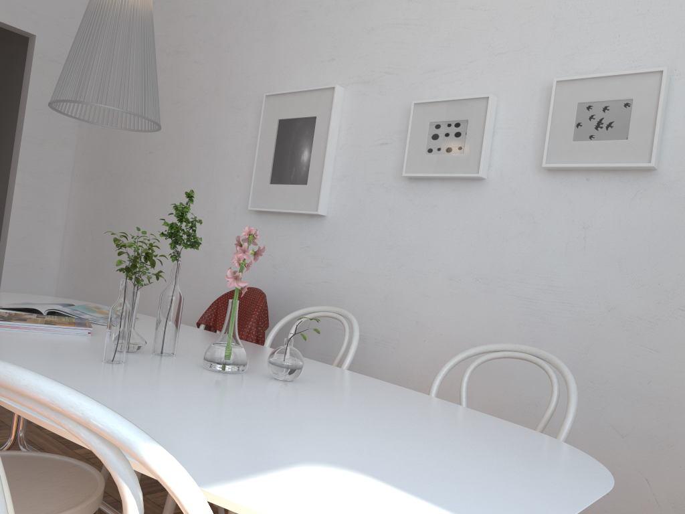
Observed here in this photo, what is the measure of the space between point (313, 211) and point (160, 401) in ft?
4.72

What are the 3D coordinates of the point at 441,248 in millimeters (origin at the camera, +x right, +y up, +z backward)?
(342, 65, -2059)

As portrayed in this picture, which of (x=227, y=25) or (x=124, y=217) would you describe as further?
(x=124, y=217)

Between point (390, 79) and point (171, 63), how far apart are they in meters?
1.53

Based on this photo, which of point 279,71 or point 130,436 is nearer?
point 130,436

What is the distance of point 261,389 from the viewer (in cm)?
125

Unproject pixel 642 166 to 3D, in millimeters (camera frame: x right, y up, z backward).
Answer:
(826, 276, -1633)

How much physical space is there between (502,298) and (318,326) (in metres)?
0.79

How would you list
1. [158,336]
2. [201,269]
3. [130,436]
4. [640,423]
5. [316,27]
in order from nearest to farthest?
[130,436], [158,336], [640,423], [316,27], [201,269]

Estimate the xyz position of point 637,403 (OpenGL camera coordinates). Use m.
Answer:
(0.81, -0.37, -1.62)

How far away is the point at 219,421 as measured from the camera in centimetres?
97

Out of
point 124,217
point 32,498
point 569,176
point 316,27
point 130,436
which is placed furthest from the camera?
point 124,217

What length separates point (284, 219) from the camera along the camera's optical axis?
101 inches

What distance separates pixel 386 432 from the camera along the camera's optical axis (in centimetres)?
105

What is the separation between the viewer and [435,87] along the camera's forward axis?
214 centimetres

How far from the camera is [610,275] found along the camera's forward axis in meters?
1.70

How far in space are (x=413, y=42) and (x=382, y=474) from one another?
180 centimetres

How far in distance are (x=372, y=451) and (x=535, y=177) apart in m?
1.24

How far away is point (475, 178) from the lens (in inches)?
78.0

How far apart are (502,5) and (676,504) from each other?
1598 millimetres

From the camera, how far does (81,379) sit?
1123mm

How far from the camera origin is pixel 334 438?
3.17 ft
